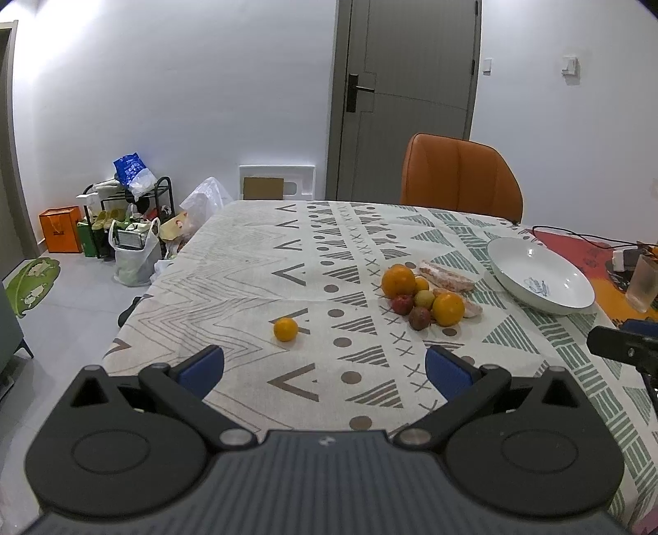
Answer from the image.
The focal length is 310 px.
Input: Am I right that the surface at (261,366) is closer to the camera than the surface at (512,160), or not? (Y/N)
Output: Y
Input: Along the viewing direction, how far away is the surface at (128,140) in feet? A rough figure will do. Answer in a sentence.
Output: In camera coordinates, the surface at (128,140) has a depth of 5 ft.
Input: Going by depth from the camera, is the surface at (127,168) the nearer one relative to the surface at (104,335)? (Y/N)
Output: N
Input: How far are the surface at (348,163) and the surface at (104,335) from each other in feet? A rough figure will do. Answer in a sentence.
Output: A string stretched from the surface at (348,163) to the surface at (104,335) would measure 5 ft.
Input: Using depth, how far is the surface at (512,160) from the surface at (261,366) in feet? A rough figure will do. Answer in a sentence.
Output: In the real scene, the surface at (512,160) and the surface at (261,366) are separated by 5 ft, point to point.
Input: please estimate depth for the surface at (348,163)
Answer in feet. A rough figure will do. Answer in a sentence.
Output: From the viewpoint of this photo, the surface at (348,163) is 6 ft away.
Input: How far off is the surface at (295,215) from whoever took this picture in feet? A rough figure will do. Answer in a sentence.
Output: The distance between the camera and the surface at (295,215) comes out to 2 ft.
